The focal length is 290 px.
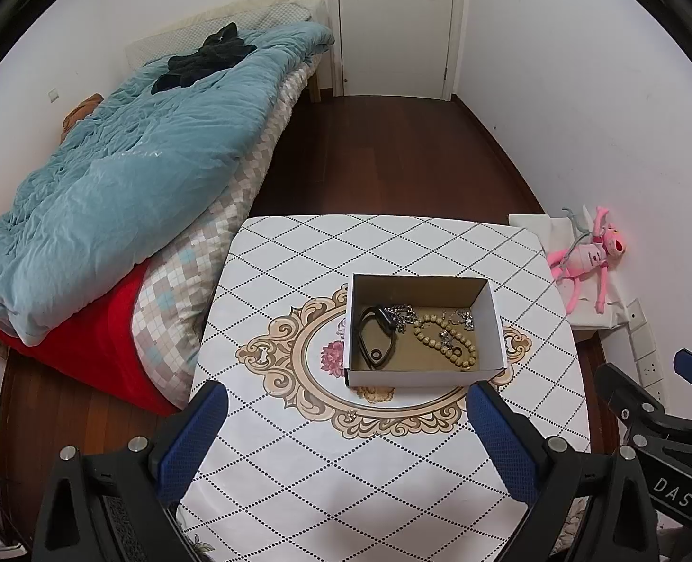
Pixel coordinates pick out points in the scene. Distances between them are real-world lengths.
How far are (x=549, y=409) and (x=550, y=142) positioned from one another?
3.717 ft

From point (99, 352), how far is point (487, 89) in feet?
6.79

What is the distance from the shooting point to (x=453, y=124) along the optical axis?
1.65 metres

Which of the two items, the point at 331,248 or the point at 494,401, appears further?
the point at 331,248

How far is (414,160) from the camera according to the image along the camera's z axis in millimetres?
1364

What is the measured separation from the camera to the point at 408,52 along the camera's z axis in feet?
5.20

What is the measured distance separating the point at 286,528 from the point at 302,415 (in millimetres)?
144

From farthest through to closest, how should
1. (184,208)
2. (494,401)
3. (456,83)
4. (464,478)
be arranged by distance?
(456,83) > (184,208) > (464,478) > (494,401)

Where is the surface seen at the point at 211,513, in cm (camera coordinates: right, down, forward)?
(-16.2, 27.6, 23.7)

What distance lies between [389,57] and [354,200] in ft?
4.58

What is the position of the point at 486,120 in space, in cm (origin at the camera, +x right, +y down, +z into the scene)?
(86.7, -101.2, 145.1)

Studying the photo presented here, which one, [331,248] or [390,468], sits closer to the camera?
[390,468]

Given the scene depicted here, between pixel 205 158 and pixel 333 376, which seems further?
pixel 205 158

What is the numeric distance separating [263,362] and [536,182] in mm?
1334

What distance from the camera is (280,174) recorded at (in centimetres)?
130.9

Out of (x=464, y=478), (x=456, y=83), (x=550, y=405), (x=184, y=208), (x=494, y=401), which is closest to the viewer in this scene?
(x=494, y=401)

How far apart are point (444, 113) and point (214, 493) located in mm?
2271

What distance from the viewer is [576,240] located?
0.70 meters

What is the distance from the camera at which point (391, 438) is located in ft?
0.98

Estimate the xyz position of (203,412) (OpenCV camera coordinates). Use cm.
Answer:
(-4.9, 4.5, 8.4)

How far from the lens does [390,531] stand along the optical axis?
0.756 ft

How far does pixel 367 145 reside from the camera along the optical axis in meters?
1.45

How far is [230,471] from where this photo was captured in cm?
27.2
